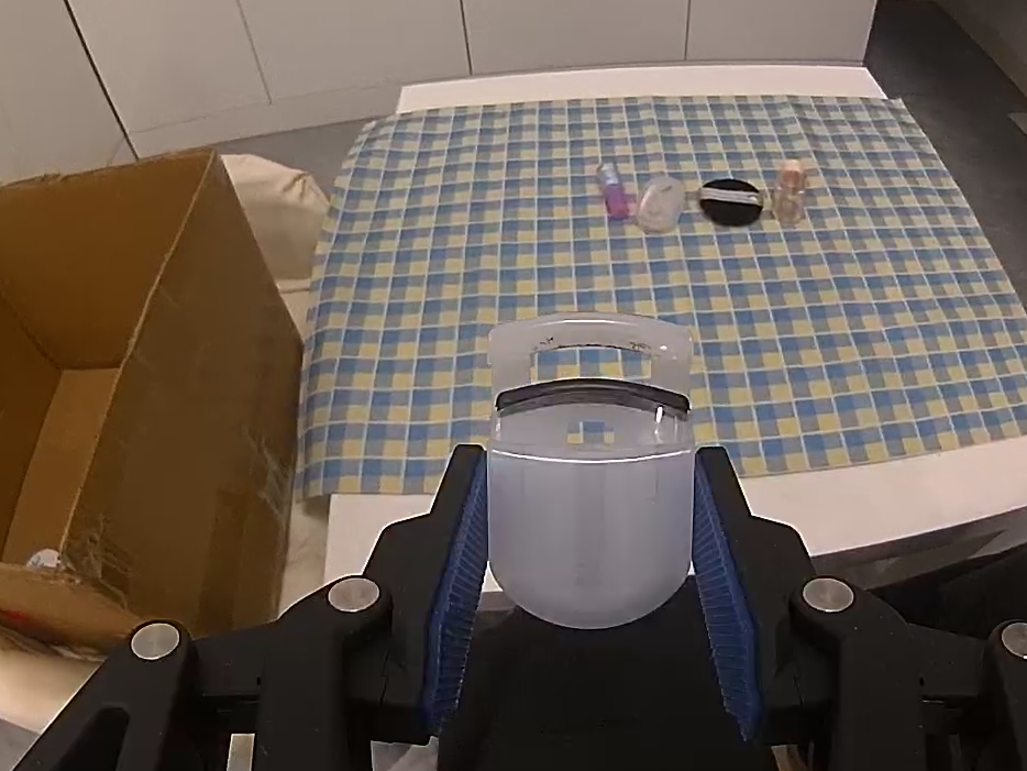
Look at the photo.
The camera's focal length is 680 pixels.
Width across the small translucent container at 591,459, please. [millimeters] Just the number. 36
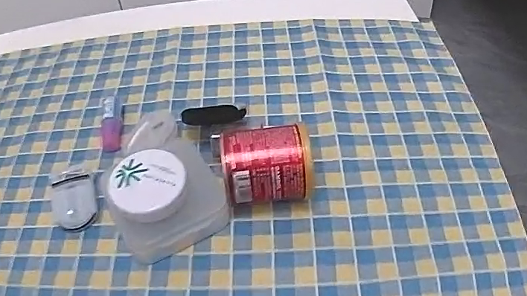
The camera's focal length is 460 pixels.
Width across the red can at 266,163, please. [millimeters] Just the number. 60
